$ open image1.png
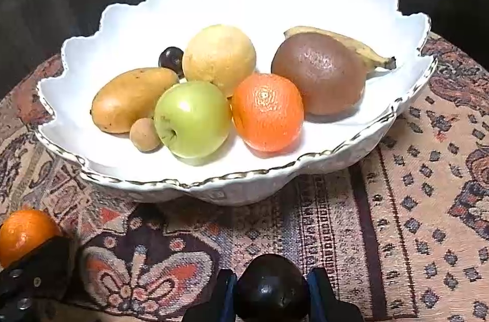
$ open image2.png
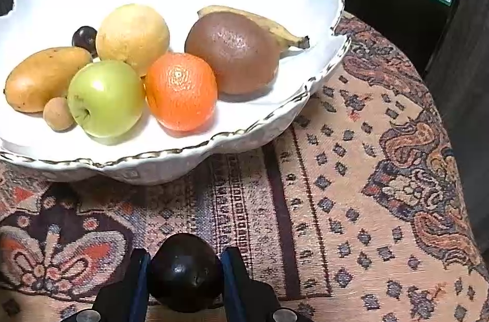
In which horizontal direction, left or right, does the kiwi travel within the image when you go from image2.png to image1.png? right
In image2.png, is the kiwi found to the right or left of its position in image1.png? left
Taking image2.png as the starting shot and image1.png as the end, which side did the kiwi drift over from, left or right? left
